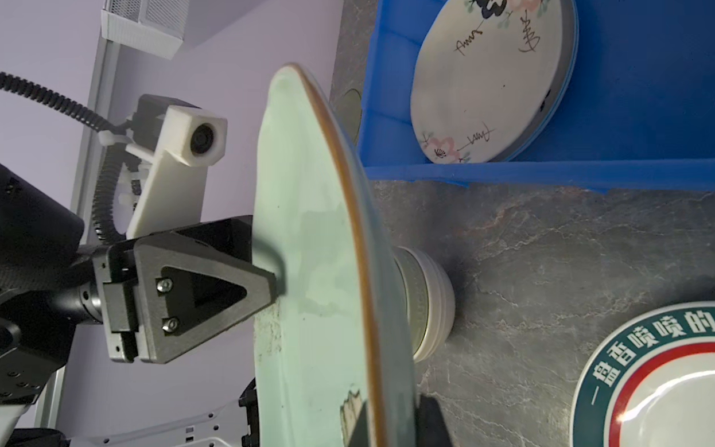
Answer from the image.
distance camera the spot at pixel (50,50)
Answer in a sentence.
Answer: I'd say 665 mm.
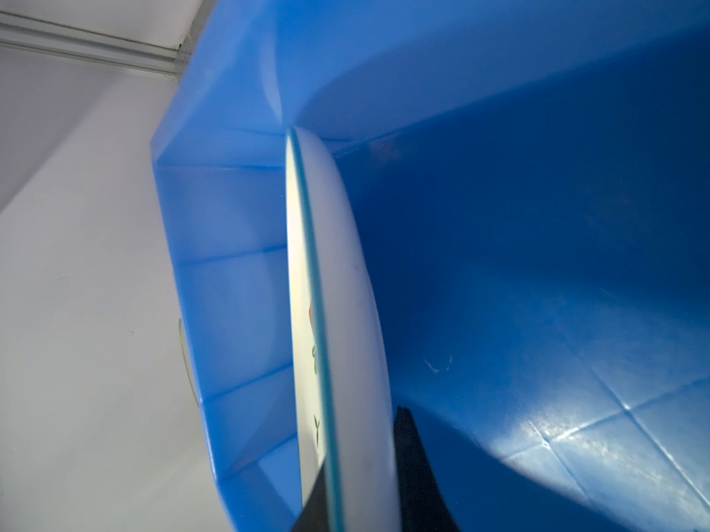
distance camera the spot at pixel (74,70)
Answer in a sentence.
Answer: I'd say 480 mm.
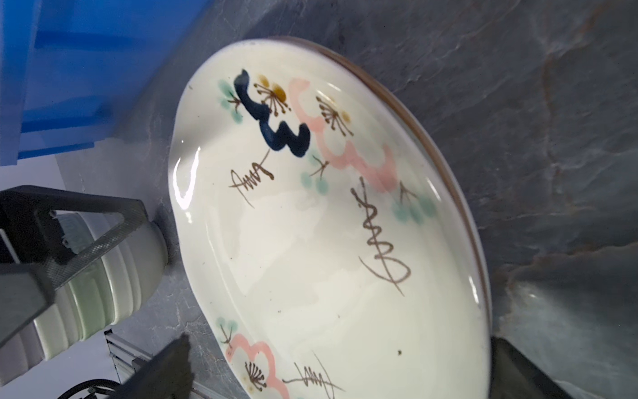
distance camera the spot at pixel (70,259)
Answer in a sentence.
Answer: I'd say 213 mm.
